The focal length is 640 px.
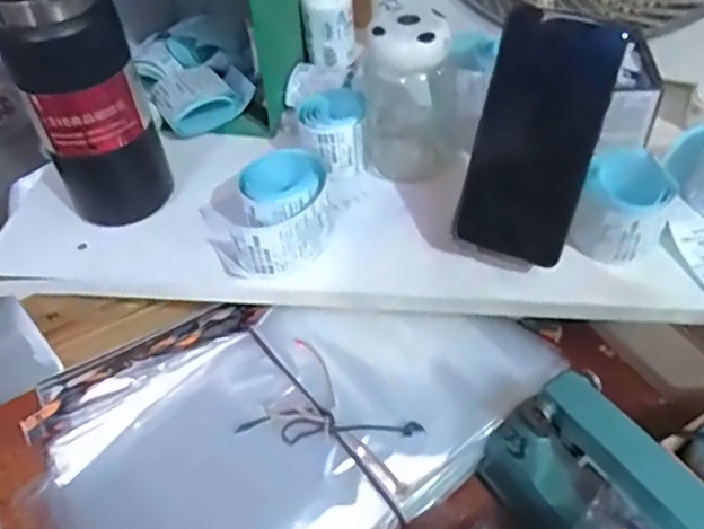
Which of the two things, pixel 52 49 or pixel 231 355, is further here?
pixel 231 355

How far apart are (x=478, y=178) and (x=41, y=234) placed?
1.162 feet

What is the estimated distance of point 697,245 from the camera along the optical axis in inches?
18.17

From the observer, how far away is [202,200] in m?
0.55

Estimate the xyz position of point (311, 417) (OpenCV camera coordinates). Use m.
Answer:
(-0.028, 0.108, 0.454)

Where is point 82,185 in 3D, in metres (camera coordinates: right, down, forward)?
(-0.253, -0.074, 0.610)

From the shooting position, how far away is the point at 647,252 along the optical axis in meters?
0.46

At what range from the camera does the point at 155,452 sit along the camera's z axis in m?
0.46

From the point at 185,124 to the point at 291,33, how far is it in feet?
0.43

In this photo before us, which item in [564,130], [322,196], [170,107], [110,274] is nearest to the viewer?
[564,130]

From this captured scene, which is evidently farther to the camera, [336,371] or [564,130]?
[336,371]

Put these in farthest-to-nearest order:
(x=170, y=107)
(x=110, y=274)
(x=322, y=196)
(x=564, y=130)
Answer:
(x=170, y=107)
(x=110, y=274)
(x=322, y=196)
(x=564, y=130)

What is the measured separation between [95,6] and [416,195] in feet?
0.91

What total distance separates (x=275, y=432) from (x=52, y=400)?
22.0cm

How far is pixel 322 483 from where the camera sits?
0.43 meters

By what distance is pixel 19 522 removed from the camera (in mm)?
485

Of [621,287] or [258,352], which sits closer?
[621,287]

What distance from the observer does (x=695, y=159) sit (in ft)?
1.60

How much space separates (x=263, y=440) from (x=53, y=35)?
305 millimetres

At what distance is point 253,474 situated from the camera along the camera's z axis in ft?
1.46

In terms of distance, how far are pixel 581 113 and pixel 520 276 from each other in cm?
12.7

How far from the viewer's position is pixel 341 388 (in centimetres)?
47.0

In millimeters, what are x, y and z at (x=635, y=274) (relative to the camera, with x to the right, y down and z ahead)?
(204, 7, 454)
